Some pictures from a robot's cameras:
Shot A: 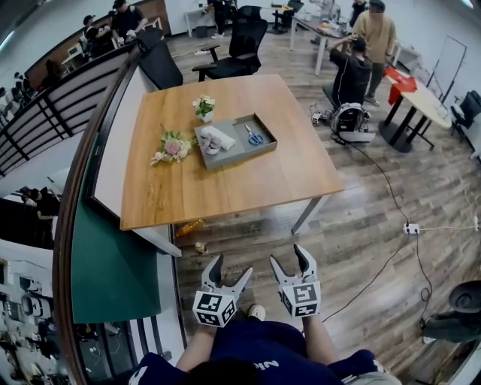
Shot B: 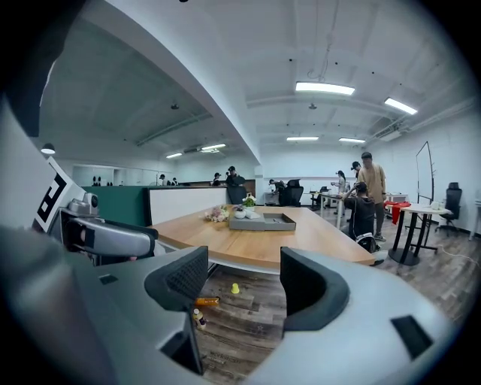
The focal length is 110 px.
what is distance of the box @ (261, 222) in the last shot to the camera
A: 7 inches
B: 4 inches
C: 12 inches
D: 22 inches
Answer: D
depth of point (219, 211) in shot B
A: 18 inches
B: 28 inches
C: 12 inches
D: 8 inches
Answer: B
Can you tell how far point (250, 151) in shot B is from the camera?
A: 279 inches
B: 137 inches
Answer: B
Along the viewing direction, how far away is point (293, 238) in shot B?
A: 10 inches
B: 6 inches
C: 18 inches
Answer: C
